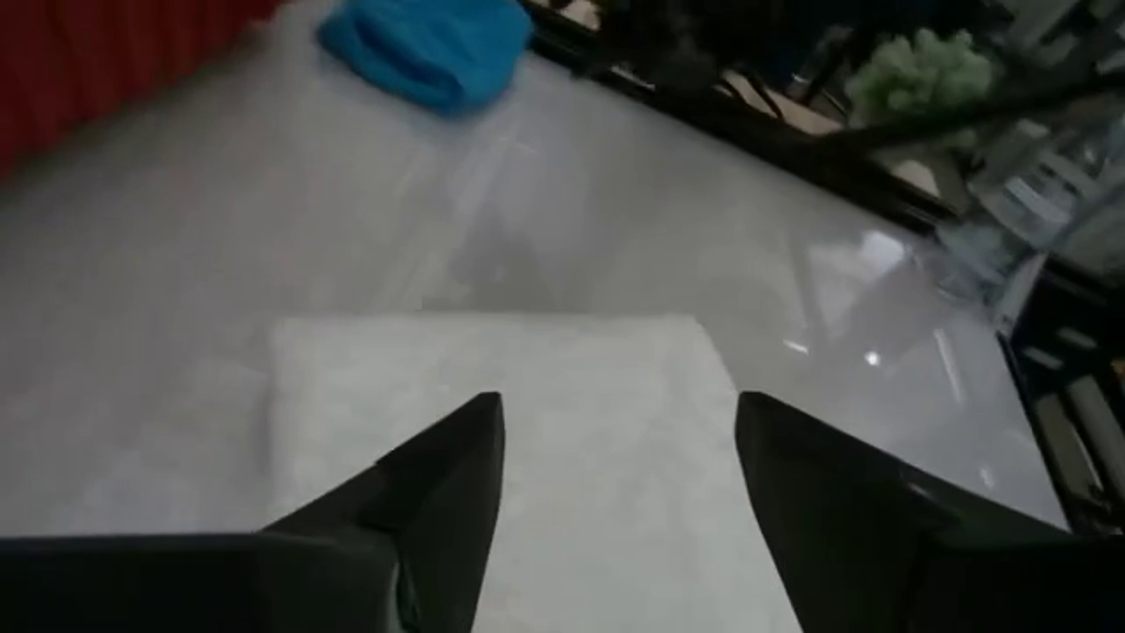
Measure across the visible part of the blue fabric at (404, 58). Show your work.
Real size ≈ 14.9 cm
Edges: (338, 58), (517, 58)
Size in the image = 517 - 338 = 179 px
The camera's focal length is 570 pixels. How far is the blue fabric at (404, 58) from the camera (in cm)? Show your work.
Depth = focal length * real size / size in the image = 570 * 14.9 / 179 = 47.4 cm
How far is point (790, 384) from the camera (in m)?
0.41
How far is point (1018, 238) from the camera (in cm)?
52.1
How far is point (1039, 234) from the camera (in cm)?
50.8
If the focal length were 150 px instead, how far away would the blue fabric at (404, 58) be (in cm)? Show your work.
Depth = focal length * real size / size in the image = 150 * 14.9 / 179 = 12.5 cm
